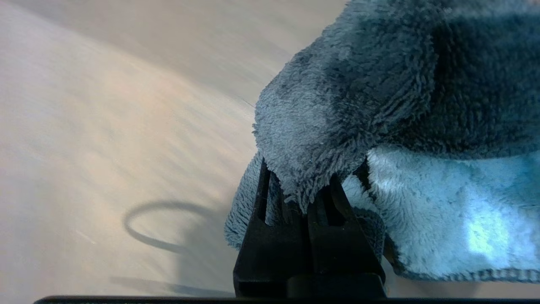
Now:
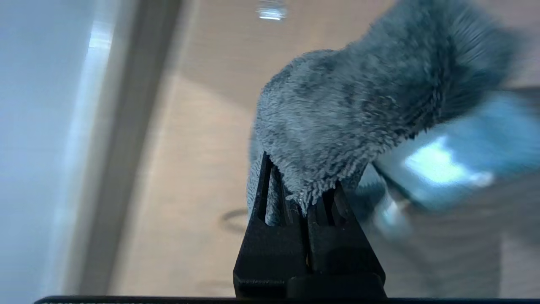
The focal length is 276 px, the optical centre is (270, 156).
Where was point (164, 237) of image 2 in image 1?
[19, 192]
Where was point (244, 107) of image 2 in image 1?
[74, 23]
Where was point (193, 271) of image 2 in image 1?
[53, 223]
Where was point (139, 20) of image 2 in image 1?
out of view
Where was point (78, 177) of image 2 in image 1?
out of view
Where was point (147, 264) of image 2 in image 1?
[6, 227]
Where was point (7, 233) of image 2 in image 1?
out of view
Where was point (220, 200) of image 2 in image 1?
[67, 136]
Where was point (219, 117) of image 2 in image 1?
[52, 38]
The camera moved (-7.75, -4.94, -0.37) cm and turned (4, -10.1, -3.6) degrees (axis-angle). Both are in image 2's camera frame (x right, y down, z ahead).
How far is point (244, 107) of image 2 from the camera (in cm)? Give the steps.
Match in image 1: (74, 23)
Lens distortion: small
With the camera's turn undone = (74, 23) rotated by (-4, 10.1, 3.6) degrees = (151, 48)
Shift in x = 151 - 244 = -93 px
Pixels from centre = 151 - 270 = -119 px
Depth = (focal length * move right - pixels from centre * move ahead) / shift = (276 * (-7.75) - (-119) * (-0.37)) / (-93) = (-2139 - 44.03) / (-93) = -2183.03 / (-93) = 23.5 cm
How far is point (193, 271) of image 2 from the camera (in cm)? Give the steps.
Match in image 1: (53, 223)
Lens distortion: small
With the camera's turn undone = (53, 223) rotated by (-4, 10.1, 3.6) degrees = (116, 224)
Shift in x = 116 - 193 = -77 px
Pixels from centre = 116 - 270 = -154 px
Depth = (focal length * move right - pixels from centre * move ahead) / shift = (276 * (-7.75) - (-154) * (-0.37)) / (-77) = (-2139 - 56.98) / (-77) = -2195.98 / (-77) = 28.5 cm
